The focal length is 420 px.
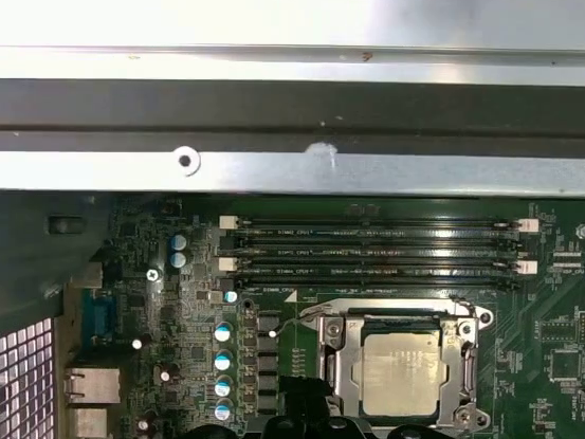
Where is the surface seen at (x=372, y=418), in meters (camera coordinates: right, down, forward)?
(0.042, 0.104, 0.216)

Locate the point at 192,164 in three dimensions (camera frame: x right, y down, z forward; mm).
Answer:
(-17, -9, 71)

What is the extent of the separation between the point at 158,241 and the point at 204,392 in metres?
0.085

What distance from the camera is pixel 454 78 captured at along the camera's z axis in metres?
0.253

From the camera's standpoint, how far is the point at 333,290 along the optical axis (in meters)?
0.223

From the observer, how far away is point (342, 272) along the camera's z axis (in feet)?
0.731

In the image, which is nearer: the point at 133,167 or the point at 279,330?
the point at 133,167

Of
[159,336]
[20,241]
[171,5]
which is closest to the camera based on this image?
[20,241]

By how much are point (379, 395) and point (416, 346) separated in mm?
32

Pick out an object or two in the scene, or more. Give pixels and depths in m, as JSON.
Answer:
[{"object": "motherboard", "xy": [204, 294], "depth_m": 0.221}]

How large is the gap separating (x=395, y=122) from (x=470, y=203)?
17.2 centimetres

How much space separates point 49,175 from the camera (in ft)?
0.231

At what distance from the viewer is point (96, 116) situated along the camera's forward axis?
7.0 centimetres

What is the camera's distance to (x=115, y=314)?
21.8 centimetres

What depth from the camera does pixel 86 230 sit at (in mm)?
157

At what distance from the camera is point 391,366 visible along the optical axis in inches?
8.52

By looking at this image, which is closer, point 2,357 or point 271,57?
point 2,357

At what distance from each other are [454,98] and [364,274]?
0.159 m
